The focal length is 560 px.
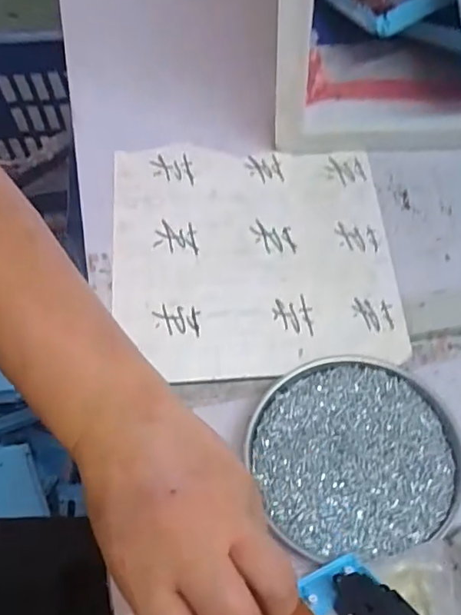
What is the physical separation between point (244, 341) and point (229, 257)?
78mm

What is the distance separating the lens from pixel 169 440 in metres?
0.257

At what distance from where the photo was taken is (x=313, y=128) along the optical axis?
50.2 centimetres

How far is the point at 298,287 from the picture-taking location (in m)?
0.427

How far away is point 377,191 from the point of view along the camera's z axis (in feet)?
1.567

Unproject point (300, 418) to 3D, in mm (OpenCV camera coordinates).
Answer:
(46, 72, 353)

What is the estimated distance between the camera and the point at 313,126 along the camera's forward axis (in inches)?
19.76

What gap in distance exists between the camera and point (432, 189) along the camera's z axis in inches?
18.89

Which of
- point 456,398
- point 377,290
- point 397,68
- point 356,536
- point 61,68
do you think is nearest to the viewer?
point 356,536

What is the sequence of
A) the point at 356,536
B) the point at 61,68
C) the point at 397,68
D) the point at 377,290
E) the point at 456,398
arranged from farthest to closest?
the point at 61,68 > the point at 397,68 > the point at 377,290 > the point at 456,398 > the point at 356,536

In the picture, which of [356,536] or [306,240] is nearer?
[356,536]

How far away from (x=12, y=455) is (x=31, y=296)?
1.995 feet

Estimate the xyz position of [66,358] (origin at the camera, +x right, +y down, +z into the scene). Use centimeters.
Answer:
(-7.9, 2.7, 28.2)

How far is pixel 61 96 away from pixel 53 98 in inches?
0.60

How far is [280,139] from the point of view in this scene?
0.506 m

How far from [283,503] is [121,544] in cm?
13.6

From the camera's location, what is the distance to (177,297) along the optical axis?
0.425m

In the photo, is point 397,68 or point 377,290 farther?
point 397,68

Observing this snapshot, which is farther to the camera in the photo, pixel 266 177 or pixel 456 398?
pixel 266 177

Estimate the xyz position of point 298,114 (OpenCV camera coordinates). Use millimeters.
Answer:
(58, -153, 494)

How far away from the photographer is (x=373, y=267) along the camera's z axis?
0.439m

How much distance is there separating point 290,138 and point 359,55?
0.111 metres

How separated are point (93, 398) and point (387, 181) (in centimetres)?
32.3
